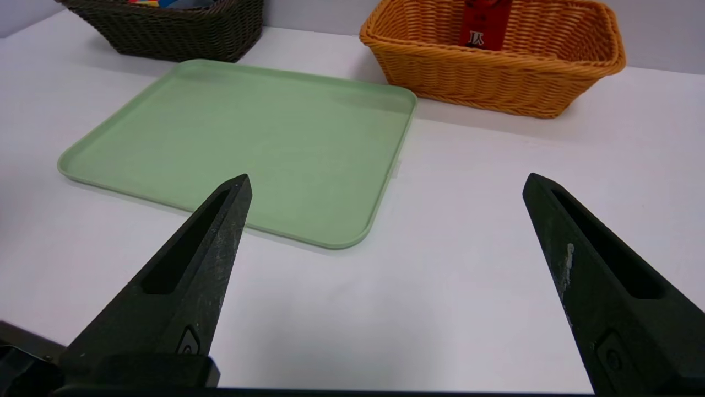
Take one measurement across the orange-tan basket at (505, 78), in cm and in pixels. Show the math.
True size ≈ 26.9 cm
Edges: (376, 58), (625, 58)
Apparent size = 625 − 376 = 249 px
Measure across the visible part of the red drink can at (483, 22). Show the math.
True size ≈ 5.3 cm
Edges: (463, 20), (506, 25)
Apparent size = √((506 − 463)² + (25 − 20)²) = 43 px
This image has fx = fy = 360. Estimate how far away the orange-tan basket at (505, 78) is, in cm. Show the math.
Distance from the camera = focal length × true size ÷ apparent size = 360 × 26.9 ÷ 249 = 38.9 cm
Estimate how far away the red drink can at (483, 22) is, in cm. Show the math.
Distance from the camera = focal length × true size ÷ apparent size = 360 × 5.3 ÷ 43 = 44.4 cm
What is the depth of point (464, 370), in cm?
25.6
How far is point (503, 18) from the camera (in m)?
0.43
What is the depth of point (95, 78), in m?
0.56
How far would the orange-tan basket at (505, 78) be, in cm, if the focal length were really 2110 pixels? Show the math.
Distance from the camera = focal length × true size ÷ apparent size = 2110 × 26.9 ÷ 249 = 227.9 cm
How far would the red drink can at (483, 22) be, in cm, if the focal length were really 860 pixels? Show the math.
Distance from the camera = focal length × true size ÷ apparent size = 860 × 5.3 ÷ 43 = 106.0 cm
